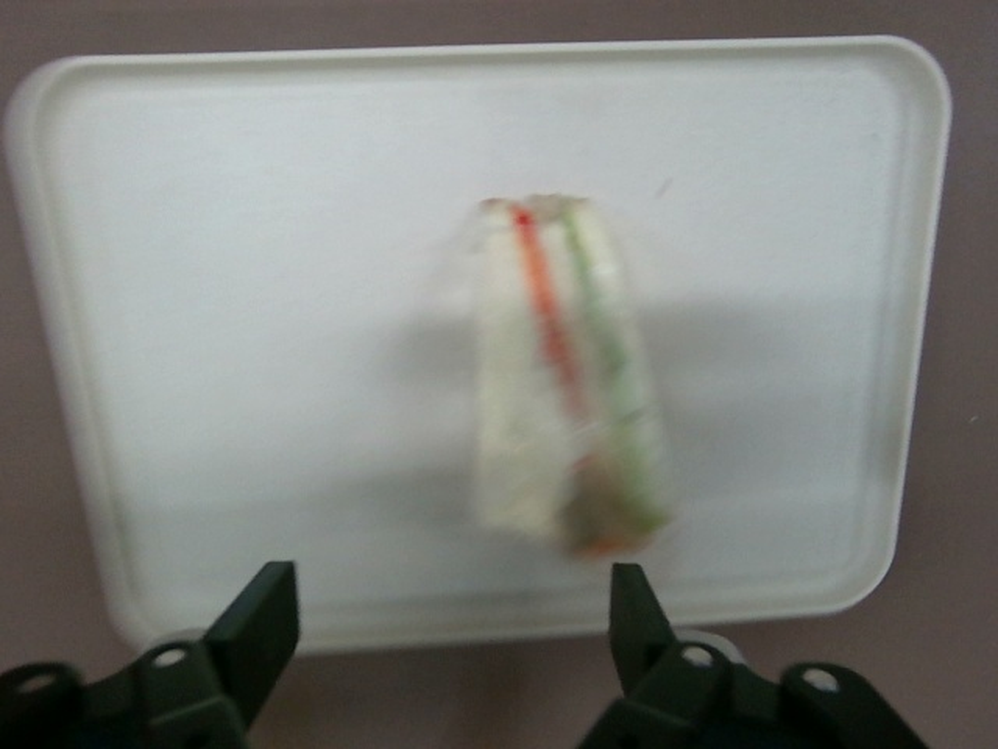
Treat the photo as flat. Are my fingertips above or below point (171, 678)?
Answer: Above
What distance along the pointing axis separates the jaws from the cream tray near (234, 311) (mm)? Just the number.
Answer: 112
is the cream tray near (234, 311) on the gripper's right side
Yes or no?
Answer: No
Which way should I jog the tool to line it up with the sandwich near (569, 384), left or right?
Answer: right
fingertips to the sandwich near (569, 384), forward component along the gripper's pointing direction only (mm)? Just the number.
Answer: 119
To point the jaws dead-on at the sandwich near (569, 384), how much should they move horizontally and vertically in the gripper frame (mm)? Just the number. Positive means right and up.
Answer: 43, 32
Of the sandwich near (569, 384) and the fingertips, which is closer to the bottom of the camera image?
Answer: The fingertips
